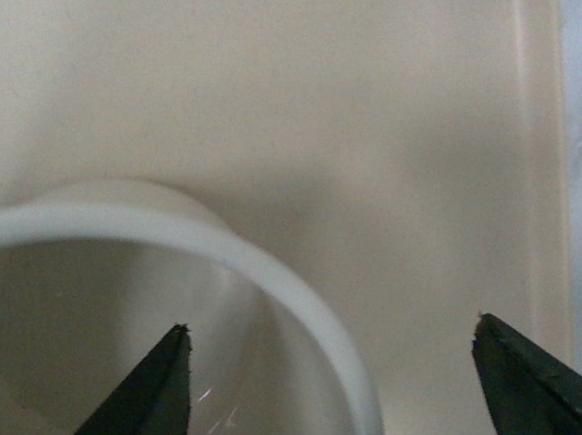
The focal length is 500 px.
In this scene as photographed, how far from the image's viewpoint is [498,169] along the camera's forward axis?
6.90 inches

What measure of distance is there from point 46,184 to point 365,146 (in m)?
0.096

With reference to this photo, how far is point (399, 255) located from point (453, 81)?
0.198 ft

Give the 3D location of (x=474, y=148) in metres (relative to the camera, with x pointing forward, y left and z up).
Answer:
(0.172, -0.062, 0.024)

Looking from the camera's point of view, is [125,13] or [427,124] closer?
[125,13]

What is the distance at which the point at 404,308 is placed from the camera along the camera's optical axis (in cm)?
17.5

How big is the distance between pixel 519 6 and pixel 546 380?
0.135 m

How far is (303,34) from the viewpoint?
0.495ft

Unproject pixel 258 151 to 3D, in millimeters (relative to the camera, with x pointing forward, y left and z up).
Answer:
(152, 10, 20)

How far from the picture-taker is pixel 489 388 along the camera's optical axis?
0.097 metres

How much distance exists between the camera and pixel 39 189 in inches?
5.32

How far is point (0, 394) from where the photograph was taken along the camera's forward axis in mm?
134

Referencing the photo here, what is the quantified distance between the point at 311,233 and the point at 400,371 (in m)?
0.061

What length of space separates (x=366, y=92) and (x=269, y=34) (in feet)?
0.116

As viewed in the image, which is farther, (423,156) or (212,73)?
(423,156)

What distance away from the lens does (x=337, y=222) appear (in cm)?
16.3

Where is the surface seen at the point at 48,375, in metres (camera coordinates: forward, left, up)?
(0.140, 0.069, -0.045)

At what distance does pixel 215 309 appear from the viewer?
0.494 ft

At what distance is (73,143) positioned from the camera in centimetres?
13.7

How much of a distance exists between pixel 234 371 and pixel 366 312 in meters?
0.049

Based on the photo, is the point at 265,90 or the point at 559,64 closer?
the point at 265,90
